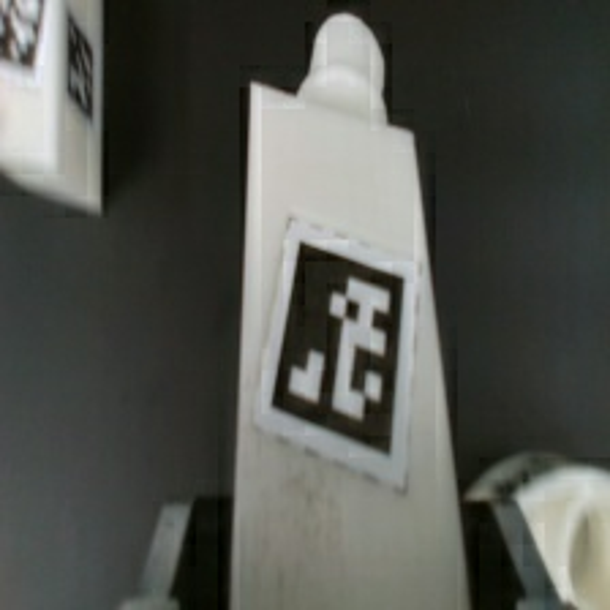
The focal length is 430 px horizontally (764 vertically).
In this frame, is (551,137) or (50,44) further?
(551,137)

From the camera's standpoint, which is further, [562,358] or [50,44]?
[562,358]

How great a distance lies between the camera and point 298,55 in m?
0.20

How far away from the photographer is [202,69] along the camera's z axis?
19.9 centimetres

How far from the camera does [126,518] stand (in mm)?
184

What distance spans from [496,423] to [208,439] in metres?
0.12

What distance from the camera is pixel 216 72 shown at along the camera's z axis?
0.20 m

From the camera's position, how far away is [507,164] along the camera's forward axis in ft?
0.63

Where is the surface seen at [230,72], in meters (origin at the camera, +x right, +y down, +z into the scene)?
(-0.037, -0.059, 0.199)

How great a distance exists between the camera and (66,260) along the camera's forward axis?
0.632ft

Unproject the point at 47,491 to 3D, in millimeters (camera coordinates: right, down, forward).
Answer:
(-112, 46, 185)

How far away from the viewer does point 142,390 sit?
0.615 feet

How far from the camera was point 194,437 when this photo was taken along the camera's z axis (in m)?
0.19

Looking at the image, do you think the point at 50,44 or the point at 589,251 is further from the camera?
the point at 589,251

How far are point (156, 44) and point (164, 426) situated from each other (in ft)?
0.32

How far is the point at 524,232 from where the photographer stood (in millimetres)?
190

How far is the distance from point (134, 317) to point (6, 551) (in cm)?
7.7

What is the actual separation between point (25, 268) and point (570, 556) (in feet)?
0.80

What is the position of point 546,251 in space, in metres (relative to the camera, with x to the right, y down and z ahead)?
(0.104, -0.012, 0.190)

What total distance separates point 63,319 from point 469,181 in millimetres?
183

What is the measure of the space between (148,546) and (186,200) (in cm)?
8.6
